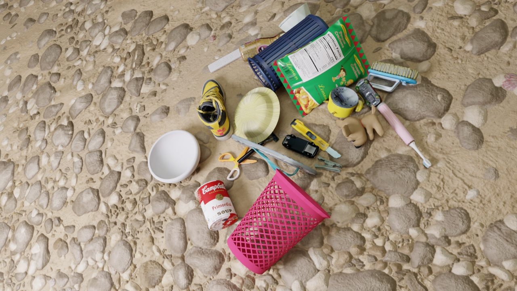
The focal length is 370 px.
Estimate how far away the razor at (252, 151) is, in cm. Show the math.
Opposite edges: (237, 161), (277, 136)
Real span across the view ~ 14.4 cm
Span in the image = sqrt((277 - 237)**2 + (161 - 136)**2) = 47 px
Distance = focal length * real span / span in the image = 370 * 14.4 / 47 = 113.4 cm
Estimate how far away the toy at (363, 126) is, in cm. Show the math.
Opposite edges: (343, 135), (379, 120)
Real span across the view ~ 10.7 cm
Span in the image = sqrt((379 - 343)**2 + (135 - 120)**2) = 39 px
Distance = focal length * real span / span in the image = 370 * 10.7 / 39 = 101.5 cm
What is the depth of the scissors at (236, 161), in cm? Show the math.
Opposite edges: (219, 161), (250, 148)
Real span across the view ~ 10.2 cm
Span in the image = sqrt((250 - 219)**2 + (161 - 148)**2) = 34 px
Distance = focal length * real span / span in the image = 370 * 10.2 / 34 = 111.0 cm
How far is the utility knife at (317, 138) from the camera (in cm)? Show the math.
Opposite edges: (292, 120), (338, 158)
Real span across the view ~ 17.4 cm
Span in the image = sqrt((338 - 292)**2 + (158 - 120)**2) = 60 px
Distance = focal length * real span / span in the image = 370 * 17.4 / 60 = 107.3 cm
